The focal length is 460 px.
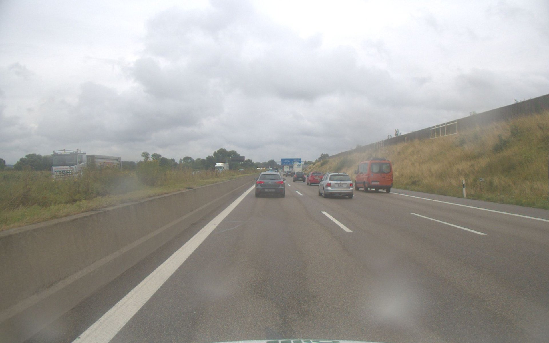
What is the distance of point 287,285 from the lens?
6290 millimetres

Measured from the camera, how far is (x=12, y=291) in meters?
4.00

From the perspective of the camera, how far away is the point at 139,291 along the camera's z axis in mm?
5819

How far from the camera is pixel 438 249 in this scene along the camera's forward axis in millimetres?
9507

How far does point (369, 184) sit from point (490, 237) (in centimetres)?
2326

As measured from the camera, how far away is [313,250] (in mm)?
9043

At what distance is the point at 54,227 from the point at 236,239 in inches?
221

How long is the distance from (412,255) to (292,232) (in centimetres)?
369

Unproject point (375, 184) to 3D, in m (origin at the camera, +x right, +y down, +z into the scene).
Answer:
(7.06, 1.11, 33.70)

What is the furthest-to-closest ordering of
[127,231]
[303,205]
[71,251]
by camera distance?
1. [303,205]
2. [127,231]
3. [71,251]

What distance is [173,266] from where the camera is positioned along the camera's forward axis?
741 cm

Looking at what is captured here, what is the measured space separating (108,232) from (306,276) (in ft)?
9.42

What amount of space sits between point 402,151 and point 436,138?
11.7 m

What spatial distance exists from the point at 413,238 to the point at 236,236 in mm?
4200

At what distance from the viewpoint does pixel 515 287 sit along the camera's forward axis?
636 centimetres

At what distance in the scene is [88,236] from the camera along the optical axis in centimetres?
573

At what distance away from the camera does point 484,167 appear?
129ft

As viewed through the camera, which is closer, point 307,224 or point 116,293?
point 116,293

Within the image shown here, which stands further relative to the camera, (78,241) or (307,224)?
(307,224)

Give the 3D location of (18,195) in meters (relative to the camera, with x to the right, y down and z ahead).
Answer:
(-4.30, 0.42, 7.62)

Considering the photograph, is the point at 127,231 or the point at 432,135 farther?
the point at 432,135

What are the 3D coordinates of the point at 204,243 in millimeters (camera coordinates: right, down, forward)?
(-1583, 1515, 9867)

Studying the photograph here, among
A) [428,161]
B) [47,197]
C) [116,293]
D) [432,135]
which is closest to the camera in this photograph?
[116,293]
